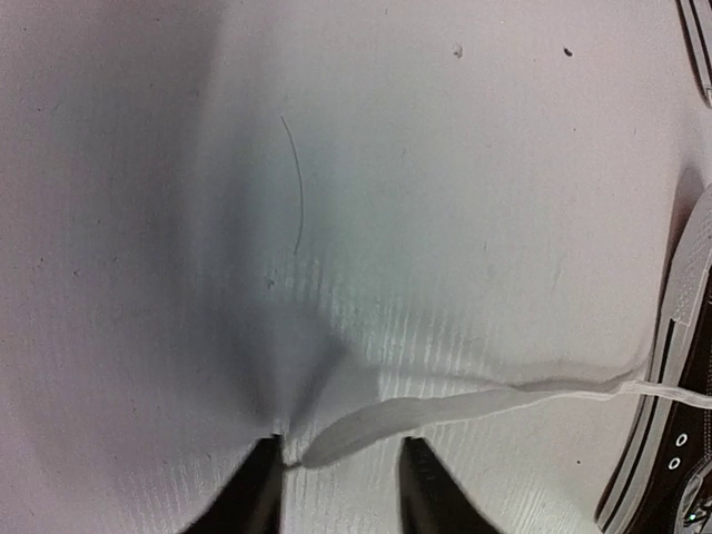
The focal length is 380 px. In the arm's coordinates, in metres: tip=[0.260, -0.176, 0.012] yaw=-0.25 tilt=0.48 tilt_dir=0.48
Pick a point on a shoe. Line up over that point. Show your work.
Shoe: at (639, 497)
Spot straight below the gripper: (331, 427)
Error right in the picture ≈ 0.191 m
Error up in the picture ≈ -0.108 m
Picture right, in the arm's axes = (cos(yaw), sin(yaw)) = (cos(-0.25), sin(-0.25)) = (0.969, -0.247)
Picture up, in the arm's axes = (-sin(yaw), cos(yaw)) = (0.247, 0.969)
Move = error right × picture right + error up × picture up = 0.191 × (0.969, -0.247) + (-0.108) × (0.247, 0.969) = (0.158, -0.152) m
New position = tip + move = (0.260, -0.176) + (0.158, -0.152) = (0.418, -0.328) m
Length of the move = √(0.158² + (-0.152)²) = 0.219 m
Lined up already (within 0.02 m)? 0.219 ≥ 0.02, so no
